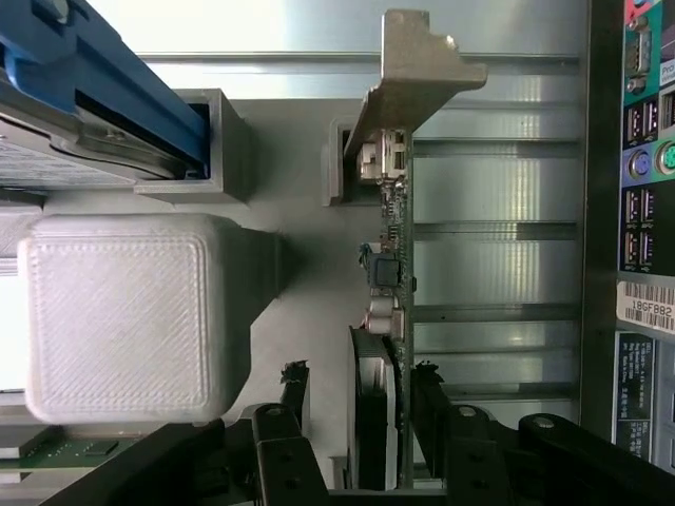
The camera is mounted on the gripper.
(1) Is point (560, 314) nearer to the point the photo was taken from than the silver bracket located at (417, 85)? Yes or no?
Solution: no
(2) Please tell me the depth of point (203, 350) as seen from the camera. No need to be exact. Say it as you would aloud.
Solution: five centimetres
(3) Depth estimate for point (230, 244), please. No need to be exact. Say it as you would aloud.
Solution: six centimetres
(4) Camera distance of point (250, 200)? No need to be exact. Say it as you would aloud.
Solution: nineteen centimetres
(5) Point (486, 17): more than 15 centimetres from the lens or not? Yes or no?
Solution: yes
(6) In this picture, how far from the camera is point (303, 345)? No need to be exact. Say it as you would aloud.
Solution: twenty centimetres
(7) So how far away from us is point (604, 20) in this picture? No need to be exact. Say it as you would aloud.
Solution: eighteen centimetres
